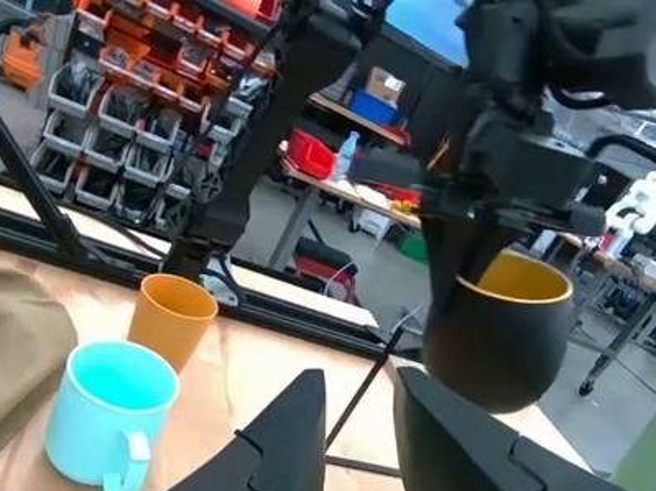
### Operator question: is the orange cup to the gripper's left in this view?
yes

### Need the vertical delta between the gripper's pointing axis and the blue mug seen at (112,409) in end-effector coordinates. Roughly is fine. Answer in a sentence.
Go 148 millimeters down.

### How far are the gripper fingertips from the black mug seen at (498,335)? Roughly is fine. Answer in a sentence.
I'd put it at 289 millimeters.

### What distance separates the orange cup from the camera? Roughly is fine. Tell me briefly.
Approximately 499 millimeters.

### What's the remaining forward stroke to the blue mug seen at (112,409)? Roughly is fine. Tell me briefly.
Close to 223 millimeters.

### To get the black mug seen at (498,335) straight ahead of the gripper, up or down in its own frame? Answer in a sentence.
Shift down.

